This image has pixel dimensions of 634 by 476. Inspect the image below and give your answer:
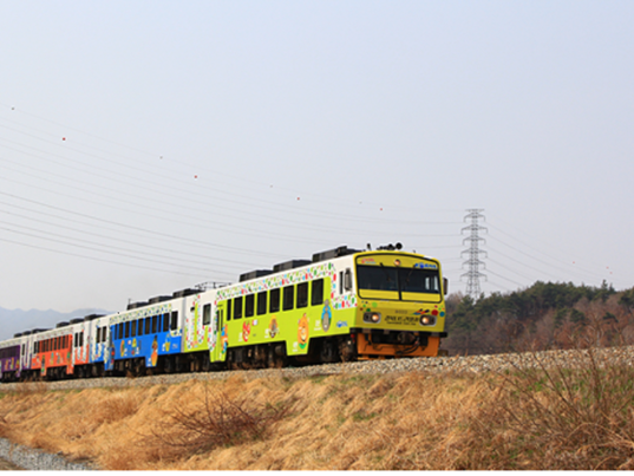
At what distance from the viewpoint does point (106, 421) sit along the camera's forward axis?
18.5 metres

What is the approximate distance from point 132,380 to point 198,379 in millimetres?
5950

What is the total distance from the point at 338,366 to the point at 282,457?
18.1 feet

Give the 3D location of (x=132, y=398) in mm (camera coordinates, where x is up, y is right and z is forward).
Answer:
(-4295, -4922, 19715)

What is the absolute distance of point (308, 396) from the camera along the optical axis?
43.2ft

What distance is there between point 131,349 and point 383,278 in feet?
58.9

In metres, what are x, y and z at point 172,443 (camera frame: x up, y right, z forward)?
(-3.41, -2.39, 12.27)

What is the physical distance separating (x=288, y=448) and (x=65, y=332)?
34964 millimetres

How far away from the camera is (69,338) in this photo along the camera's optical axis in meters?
41.6

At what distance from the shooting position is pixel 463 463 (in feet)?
25.2

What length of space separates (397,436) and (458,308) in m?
64.6

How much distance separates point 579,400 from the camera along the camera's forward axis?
24.3 feet

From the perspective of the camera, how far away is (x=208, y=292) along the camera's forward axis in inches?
1026

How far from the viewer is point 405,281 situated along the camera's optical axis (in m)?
18.7

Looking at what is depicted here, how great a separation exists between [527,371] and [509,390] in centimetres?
40

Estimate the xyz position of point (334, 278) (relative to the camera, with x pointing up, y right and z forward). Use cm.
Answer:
(-100, 44, 1840)

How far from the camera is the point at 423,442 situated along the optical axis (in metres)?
8.49

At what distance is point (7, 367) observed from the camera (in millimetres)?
53666

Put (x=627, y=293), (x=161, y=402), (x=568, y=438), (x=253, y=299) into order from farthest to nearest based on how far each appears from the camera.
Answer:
1. (x=627, y=293)
2. (x=253, y=299)
3. (x=161, y=402)
4. (x=568, y=438)

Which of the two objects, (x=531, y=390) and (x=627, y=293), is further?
(x=627, y=293)

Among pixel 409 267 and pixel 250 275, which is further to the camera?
pixel 250 275

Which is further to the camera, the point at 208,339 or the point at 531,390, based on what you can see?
the point at 208,339

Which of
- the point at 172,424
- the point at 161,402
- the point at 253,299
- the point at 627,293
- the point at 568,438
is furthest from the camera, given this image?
the point at 627,293
